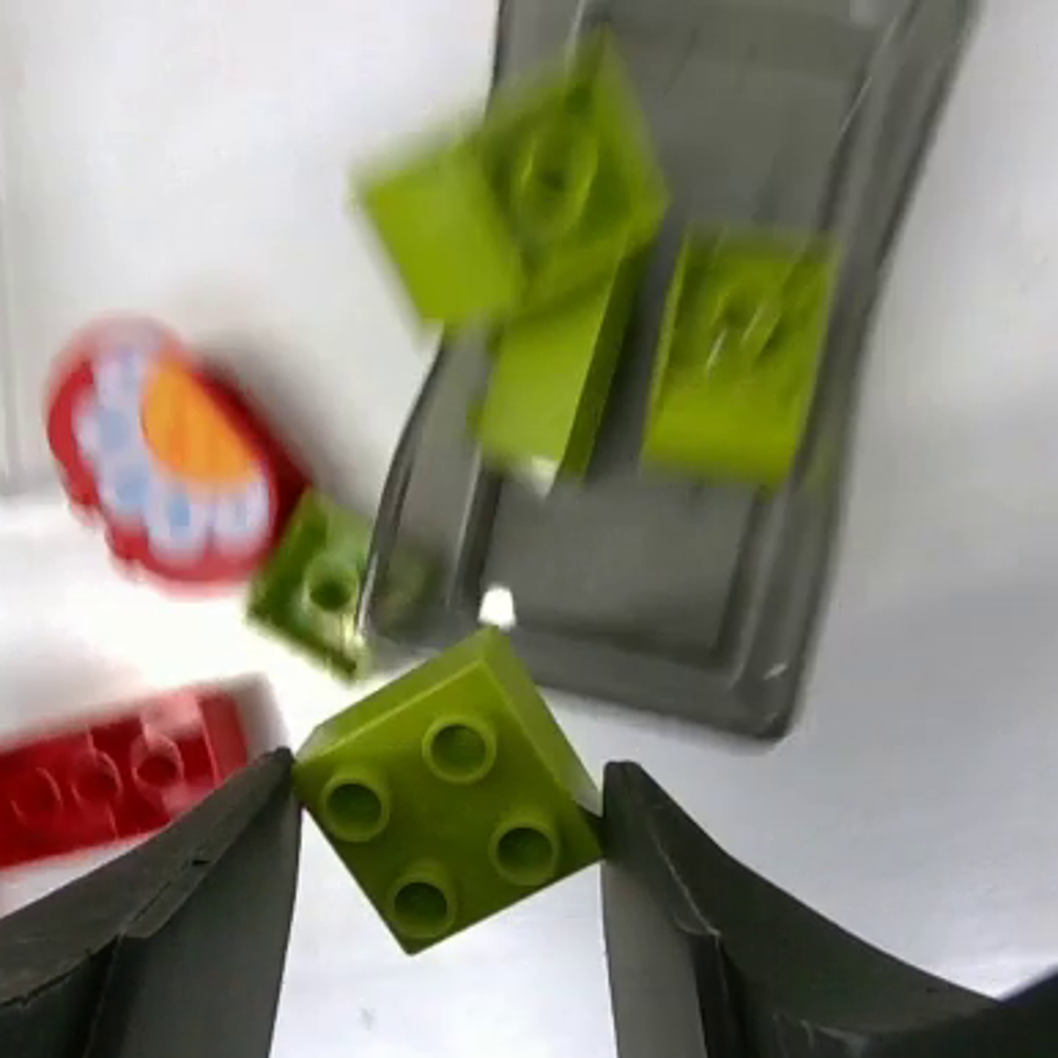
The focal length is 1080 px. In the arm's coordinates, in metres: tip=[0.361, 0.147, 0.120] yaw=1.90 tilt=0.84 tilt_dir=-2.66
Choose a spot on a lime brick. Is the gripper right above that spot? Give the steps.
Lime brick: at (450, 793)
Going straight down, the gripper lands at: (448, 787)
Offset right in the image: about 0.003 m
Offset up in the image: about 0.001 m
Image right, in the arm's axes = (cos(yaw), sin(yaw)) = (cos(1.90), sin(1.90)) = (-0.323, 0.946)
Image up, in the arm's axes = (-sin(yaw), cos(yaw)) = (-0.946, -0.323)
Move = offset right * image right + offset up * image up = 0.003 * (-0.323, 0.946) + 0.001 * (-0.946, -0.323) = (-0.002, 0.003) m
Goal = tip + move = (0.361, 0.147) + (-0.002, 0.003) = (0.359, 0.150) m
Distance to move = sqrt((-0.002)^2 + 0.003^2) = 0.004 m
Lined up (within 0.02 m)? 0.004 < 0.02, so yes
